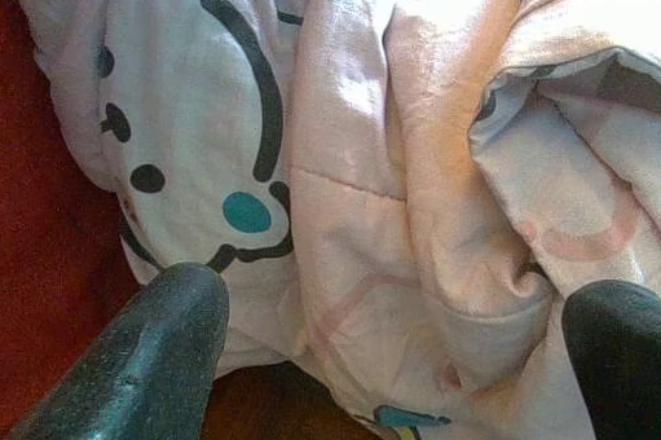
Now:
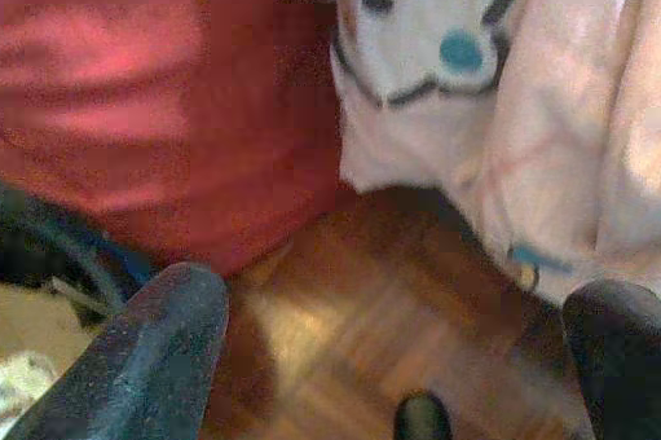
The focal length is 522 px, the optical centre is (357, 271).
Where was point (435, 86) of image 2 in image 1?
[231, 250]
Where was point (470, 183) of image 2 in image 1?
[310, 349]
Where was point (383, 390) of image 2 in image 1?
out of view
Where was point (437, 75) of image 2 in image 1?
[231, 239]
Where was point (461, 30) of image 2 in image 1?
[238, 190]
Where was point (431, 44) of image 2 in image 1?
[213, 210]
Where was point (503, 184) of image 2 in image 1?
[336, 340]
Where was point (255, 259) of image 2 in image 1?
out of view
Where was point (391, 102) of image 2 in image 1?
hidden
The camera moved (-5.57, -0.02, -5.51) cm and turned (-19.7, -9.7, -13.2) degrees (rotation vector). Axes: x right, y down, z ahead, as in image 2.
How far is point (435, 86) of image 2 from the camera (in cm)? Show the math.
Same point in image 1: (231, 250)
Lens distortion: small
Corrected for the turn = (231, 250) rotated by (19.7, 9.7, 13.2) degrees = (345, 44)
Parallax in x = 345 - 435 = -90 px
Pixels from centre = 345 - 357 = -12 px
Depth = (focal length · move right - pixels from centre · move ahead) / parallax = (522 · (-5.57) - (-12) · (-5.51)) / (-90) = (-2907.54 - 66.12) / (-90) = -2973.66 / (-90) = 33.0 cm
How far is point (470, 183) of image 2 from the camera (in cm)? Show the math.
Same point in image 1: (310, 349)
Lens distortion: small
Corrected for the turn = (310, 349) rotated by (19.7, 9.7, 13.2) degrees = (403, 166)
Parallax in x = 403 - 470 = -67 px
Pixels from centre = 403 - 357 = 46 px
Depth = (focal length · move right - pixels from centre · move ahead) / parallax = (522 · (-5.57) - 46 · (-5.51)) / (-67) = (-2907.54 - (-253.46)) / (-67) = -2654.08 / (-67) = 39.6 cm
